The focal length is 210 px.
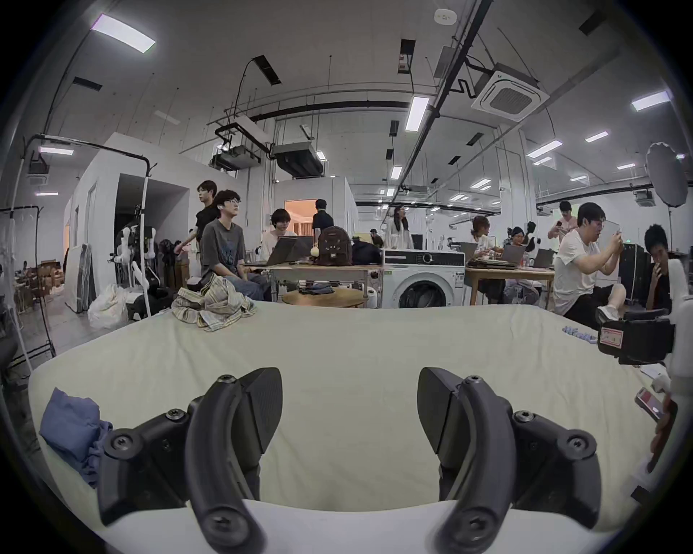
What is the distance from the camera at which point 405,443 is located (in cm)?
23.5

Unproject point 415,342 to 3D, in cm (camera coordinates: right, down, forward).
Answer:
(21.0, 19.9, 59.0)

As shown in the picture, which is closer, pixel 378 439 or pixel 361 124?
pixel 378 439

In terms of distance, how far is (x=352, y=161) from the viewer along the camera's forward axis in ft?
22.890

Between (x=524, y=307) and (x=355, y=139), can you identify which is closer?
(x=524, y=307)

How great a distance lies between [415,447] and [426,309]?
794mm

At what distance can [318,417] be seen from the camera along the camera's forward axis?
0.964ft

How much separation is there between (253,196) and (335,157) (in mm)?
3401

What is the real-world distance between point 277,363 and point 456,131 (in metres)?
8.178

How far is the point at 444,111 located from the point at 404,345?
696.9 cm

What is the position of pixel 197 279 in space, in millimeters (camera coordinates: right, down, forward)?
(-2657, 28, 3045)

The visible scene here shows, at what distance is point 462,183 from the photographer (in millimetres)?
7036

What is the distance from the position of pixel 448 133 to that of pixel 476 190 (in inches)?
98.36

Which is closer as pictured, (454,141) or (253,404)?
(253,404)

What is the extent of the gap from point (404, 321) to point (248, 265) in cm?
111.6

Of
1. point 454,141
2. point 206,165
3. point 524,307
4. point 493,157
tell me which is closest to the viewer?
point 524,307

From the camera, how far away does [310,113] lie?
4.826m

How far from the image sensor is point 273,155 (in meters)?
4.706

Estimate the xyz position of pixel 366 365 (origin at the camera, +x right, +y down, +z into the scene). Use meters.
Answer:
(0.048, 0.214, 0.471)

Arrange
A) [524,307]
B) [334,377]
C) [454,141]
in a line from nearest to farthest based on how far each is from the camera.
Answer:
1. [334,377]
2. [524,307]
3. [454,141]

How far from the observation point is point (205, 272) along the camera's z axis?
1.450 m

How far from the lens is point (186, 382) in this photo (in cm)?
31.8

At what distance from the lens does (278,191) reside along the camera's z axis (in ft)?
19.722
